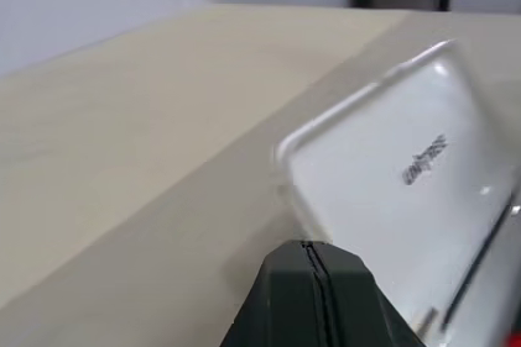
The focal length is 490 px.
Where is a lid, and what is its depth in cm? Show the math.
Position in the image: (401, 175)
Edges: (353, 95), (467, 271)
Size in the image = sqrt((467 - 353)**2 + (271 - 95)**2) = 210 px
Actual size ~ 9.7 cm
Distance = focal length * actual size / size in the image = 490 * 9.7 / 210 = 22.6 cm
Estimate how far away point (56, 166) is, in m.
0.37
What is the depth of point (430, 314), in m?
0.19
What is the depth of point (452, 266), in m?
0.22
